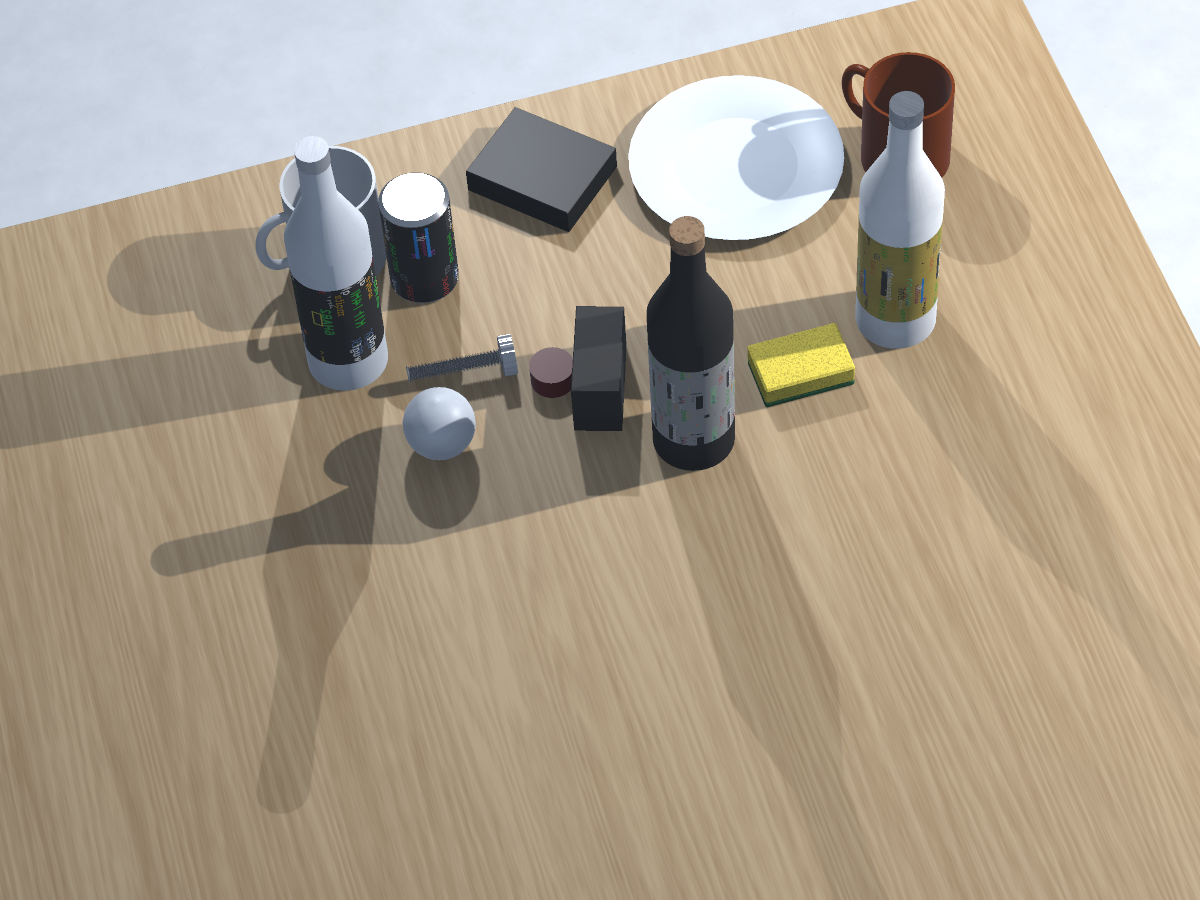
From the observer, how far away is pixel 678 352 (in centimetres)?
282.6

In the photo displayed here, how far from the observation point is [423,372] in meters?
3.020

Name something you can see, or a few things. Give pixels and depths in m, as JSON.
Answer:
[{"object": "bottle", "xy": [333, 277], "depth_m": 2.902}, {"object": "box", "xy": [541, 169], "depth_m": 3.147}]

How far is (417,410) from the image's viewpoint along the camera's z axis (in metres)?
2.946

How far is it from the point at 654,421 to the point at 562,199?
0.292 m

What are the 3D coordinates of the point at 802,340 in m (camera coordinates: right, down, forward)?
(0.188, -0.102, 3.016)

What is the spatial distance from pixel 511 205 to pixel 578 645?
506 millimetres

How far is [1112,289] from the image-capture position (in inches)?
120.85

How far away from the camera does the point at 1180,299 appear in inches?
153.02

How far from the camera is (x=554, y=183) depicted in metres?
3.136

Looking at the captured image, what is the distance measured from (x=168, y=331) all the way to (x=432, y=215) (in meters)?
0.290

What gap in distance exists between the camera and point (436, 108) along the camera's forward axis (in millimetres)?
4114

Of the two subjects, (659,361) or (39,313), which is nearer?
(659,361)

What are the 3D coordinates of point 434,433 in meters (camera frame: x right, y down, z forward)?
(-0.150, -0.015, 2.939)

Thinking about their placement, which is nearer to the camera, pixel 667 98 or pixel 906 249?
pixel 906 249

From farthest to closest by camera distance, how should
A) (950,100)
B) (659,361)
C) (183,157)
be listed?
(183,157) > (950,100) > (659,361)

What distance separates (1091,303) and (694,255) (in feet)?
1.614

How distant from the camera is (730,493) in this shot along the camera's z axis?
2.953 meters
